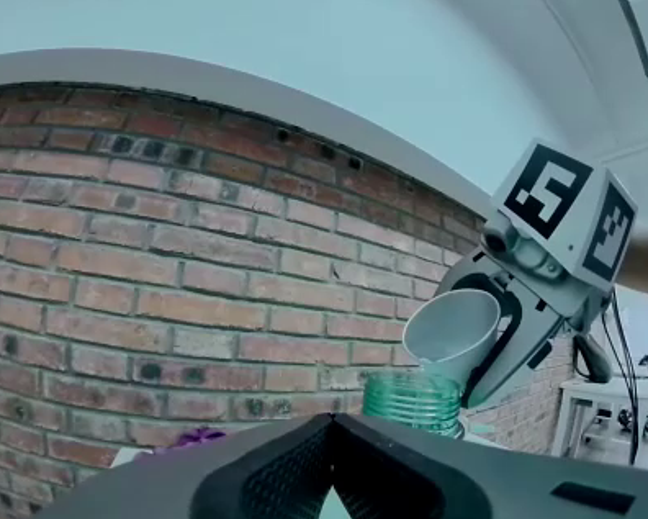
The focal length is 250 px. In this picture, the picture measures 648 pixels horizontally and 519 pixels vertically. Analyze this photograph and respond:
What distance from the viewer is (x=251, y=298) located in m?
0.452

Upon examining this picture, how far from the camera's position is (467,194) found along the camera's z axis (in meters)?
0.659

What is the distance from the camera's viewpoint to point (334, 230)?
56.0 centimetres

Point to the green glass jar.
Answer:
(413, 400)

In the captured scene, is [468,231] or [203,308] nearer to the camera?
[203,308]

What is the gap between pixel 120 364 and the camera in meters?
0.331

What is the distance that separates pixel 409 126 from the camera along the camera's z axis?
1.736ft

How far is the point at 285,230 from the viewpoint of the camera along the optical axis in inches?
20.09

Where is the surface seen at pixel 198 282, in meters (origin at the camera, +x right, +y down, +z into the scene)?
(-0.225, 0.037, 0.419)

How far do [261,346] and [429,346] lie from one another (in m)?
0.338

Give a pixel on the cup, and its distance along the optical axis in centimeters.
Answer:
(455, 324), 19.3 centimeters

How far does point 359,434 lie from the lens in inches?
3.05

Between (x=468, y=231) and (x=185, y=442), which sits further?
(x=468, y=231)

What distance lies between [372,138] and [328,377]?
52.4cm

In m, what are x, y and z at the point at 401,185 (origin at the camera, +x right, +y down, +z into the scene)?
(0.218, -0.212, 0.683)

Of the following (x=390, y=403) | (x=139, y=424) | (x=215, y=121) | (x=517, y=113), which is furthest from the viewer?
(x=517, y=113)

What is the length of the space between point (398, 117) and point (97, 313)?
71.1cm

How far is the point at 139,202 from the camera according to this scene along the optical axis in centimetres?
40.2

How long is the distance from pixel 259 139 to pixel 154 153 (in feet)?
0.718
